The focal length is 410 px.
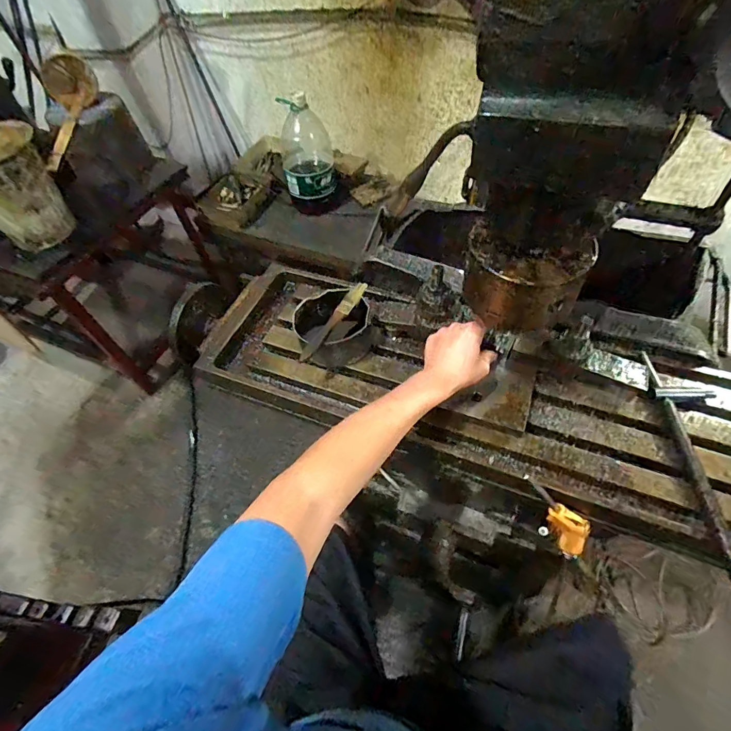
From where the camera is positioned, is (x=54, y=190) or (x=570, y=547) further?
(x=54, y=190)

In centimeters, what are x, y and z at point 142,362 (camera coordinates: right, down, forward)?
(-94.5, -1.2, 174.3)

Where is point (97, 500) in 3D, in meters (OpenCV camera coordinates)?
(-1.014, 0.510, 1.554)

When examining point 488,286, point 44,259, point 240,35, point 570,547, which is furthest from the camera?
point 240,35

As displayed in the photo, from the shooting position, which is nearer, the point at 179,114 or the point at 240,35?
the point at 240,35

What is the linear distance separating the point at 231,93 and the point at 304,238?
0.84 m

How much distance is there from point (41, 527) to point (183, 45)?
1.97 metres

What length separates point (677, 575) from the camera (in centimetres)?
114.2

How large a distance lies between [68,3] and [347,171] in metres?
1.35

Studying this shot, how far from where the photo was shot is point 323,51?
151.0 centimetres

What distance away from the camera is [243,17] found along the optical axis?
61.07 inches

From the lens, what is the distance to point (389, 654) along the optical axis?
1.954 feet

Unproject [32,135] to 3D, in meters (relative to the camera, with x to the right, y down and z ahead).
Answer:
(-0.896, -0.618, 1.106)

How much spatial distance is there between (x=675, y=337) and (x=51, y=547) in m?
1.76

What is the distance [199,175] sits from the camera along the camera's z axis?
2.12m

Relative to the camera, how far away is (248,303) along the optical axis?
689 mm

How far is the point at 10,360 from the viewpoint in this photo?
1794 mm

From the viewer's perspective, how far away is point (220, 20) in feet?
5.17

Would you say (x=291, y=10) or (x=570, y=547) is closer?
(x=570, y=547)

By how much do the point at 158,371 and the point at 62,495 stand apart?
1.871ft

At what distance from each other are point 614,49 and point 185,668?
1.356 feet

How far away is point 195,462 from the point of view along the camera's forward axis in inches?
61.17

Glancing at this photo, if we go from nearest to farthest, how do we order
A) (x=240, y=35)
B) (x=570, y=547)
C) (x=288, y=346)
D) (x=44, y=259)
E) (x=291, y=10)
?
(x=570, y=547)
(x=288, y=346)
(x=44, y=259)
(x=291, y=10)
(x=240, y=35)
